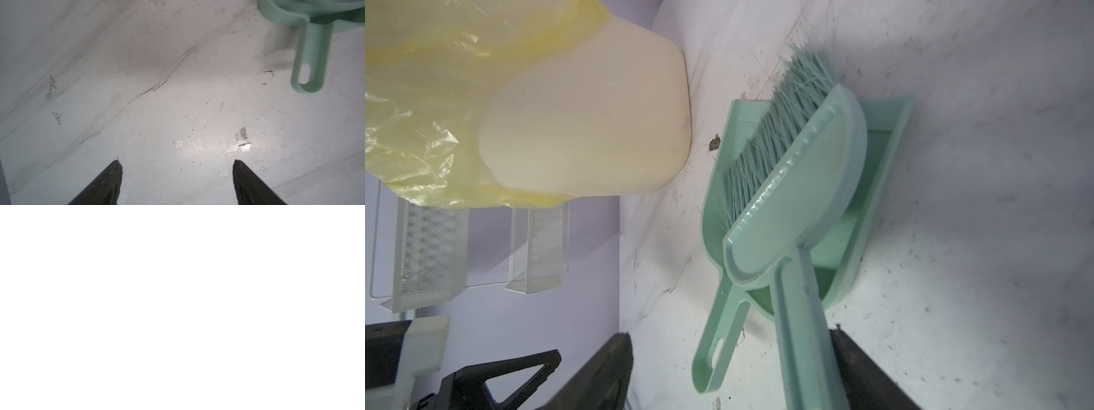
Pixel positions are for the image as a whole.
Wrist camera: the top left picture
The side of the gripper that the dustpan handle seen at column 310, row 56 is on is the right.
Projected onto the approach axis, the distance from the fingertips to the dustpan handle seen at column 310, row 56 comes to 3.8 inches.
